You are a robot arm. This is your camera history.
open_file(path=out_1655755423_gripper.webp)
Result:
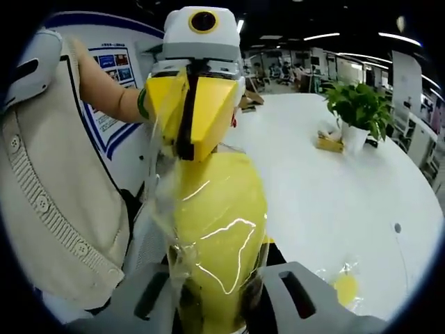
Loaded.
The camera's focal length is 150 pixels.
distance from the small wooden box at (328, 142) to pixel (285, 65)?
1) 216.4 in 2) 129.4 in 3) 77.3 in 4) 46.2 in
1)
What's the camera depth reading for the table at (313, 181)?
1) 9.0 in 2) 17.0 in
2)
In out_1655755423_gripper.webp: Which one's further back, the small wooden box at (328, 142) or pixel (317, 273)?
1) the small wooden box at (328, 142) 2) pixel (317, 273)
1)
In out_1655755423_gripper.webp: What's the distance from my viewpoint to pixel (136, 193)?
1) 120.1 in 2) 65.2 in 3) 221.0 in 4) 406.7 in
2)
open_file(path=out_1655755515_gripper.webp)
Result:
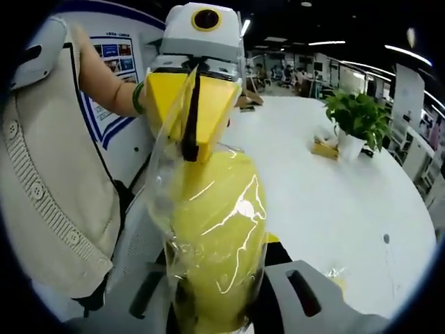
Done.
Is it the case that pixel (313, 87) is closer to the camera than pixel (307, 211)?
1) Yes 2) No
2)
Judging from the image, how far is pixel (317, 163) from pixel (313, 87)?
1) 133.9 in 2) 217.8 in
2)
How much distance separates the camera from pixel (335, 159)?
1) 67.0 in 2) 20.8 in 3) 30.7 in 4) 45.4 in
2)
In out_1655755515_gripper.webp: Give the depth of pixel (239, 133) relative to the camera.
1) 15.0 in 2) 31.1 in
2)
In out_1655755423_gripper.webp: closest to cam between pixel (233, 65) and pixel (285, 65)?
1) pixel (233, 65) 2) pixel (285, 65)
1)
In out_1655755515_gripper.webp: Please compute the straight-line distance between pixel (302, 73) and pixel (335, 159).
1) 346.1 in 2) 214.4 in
2)
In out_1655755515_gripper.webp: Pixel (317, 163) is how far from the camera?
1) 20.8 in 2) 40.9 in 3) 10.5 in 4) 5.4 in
1)
